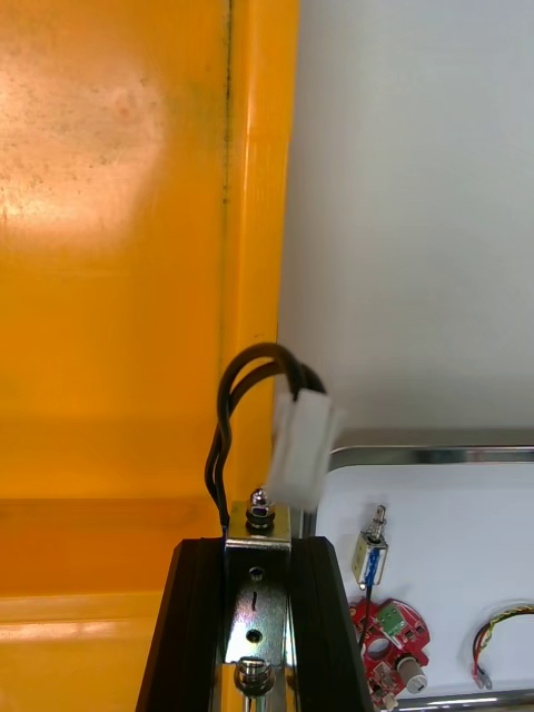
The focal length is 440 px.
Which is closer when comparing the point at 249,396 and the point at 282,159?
the point at 282,159

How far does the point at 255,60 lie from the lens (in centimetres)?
14.4

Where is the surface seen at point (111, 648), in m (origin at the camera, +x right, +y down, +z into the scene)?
(-0.098, 0.206, 0.293)

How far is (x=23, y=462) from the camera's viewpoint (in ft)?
0.818

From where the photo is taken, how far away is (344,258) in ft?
0.768

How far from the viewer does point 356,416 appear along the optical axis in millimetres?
261

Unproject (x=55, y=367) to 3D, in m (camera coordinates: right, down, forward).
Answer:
(-0.109, 0.012, 0.235)

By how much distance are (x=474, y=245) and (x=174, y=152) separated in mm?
166

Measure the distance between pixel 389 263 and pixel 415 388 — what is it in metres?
0.077

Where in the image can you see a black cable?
(226, 406)

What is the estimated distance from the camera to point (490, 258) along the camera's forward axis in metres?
0.242

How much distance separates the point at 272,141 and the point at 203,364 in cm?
12.7

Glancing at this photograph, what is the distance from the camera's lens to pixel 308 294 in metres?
0.238

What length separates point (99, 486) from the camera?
0.258m

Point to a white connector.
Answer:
[300,451]

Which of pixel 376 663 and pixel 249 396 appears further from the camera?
pixel 376 663

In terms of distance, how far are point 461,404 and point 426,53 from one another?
191mm

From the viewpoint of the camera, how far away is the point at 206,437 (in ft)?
0.838

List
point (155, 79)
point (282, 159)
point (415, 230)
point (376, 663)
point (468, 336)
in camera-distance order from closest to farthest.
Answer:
point (282, 159)
point (155, 79)
point (415, 230)
point (468, 336)
point (376, 663)
